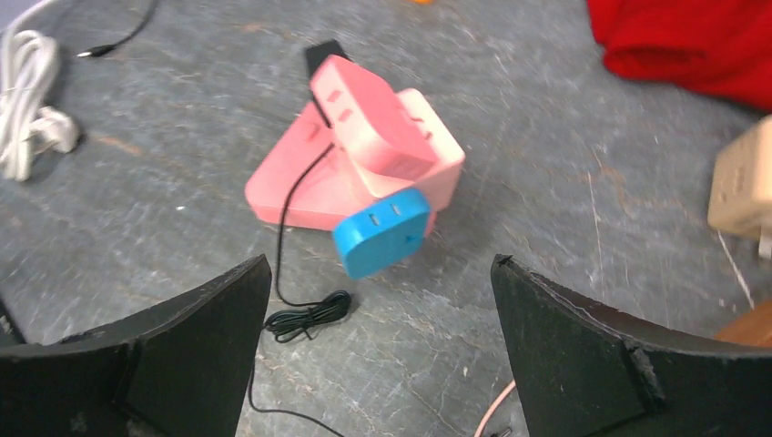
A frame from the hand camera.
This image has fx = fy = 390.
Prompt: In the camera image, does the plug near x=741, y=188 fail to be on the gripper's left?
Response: yes

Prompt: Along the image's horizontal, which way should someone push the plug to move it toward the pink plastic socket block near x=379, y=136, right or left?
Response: left

